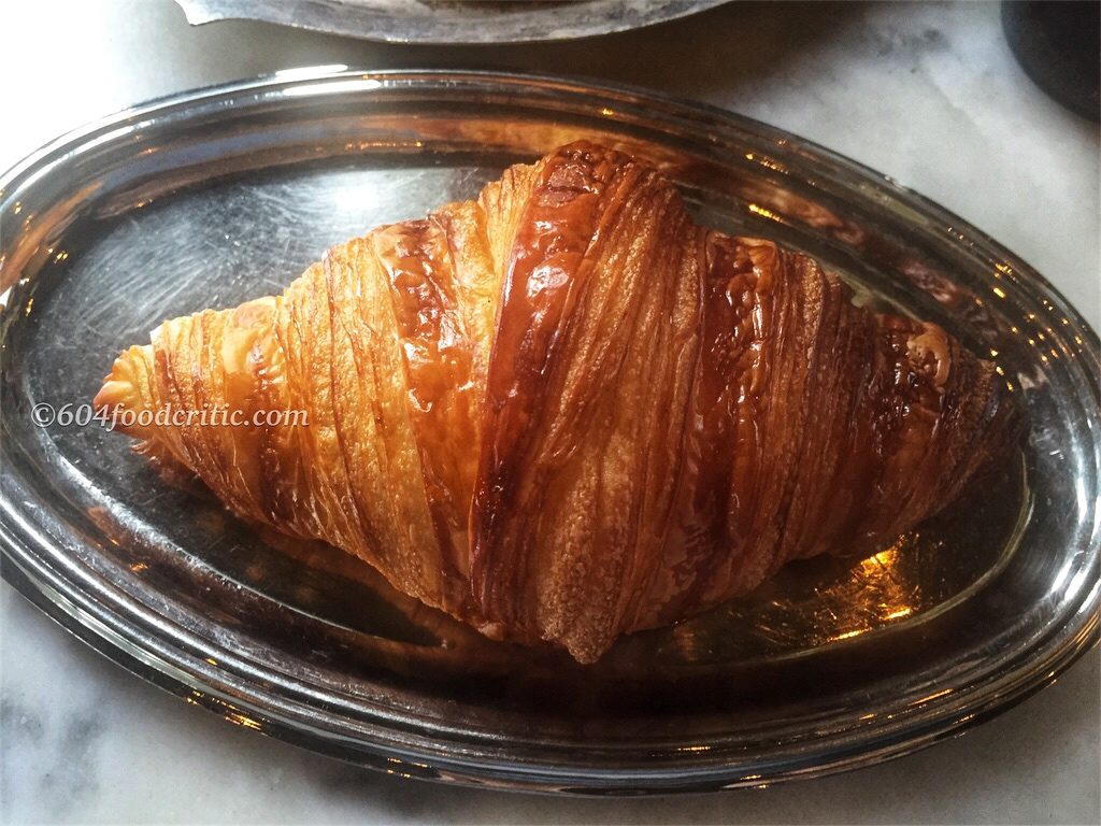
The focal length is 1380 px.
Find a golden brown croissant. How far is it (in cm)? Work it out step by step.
Location: (571, 408)
Edges: (102, 387), (1007, 421)
Size in the image = √((1007 − 102)² + (421 − 387)²) = 906 px
True size ≈ 16.5 cm
Distance = focal length × true size / size in the image = 1380 × 16.5 / 906 = 25.1 cm
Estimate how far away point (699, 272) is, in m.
0.254
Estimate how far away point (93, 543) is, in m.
0.268
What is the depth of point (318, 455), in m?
0.256
